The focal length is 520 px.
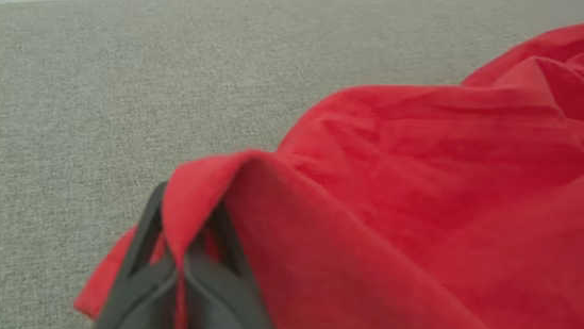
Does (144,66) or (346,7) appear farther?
(346,7)

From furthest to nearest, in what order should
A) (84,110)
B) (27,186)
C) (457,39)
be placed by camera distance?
(457,39) > (84,110) > (27,186)

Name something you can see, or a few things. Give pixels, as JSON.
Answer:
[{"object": "cloth", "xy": [504, 258]}]

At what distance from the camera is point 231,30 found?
1.130 ft

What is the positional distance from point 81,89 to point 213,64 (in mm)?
79

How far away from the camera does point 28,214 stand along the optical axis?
7.97 inches

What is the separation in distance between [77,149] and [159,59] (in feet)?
0.304

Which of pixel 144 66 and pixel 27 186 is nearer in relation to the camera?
pixel 27 186

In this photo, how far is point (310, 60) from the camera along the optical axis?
0.318 meters

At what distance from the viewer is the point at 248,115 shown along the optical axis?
0.269 metres

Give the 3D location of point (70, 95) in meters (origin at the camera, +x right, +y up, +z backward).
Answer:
(-0.119, 0.038, -0.265)

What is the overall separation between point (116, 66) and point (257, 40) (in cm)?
9.3

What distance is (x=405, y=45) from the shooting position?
34.7cm

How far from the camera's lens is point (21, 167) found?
0.725ft

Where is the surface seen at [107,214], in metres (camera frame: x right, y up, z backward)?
(-0.077, -0.021, -0.209)

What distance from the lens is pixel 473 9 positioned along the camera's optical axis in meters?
0.413

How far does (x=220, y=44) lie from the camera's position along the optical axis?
32.7cm

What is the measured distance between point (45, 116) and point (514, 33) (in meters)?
0.307
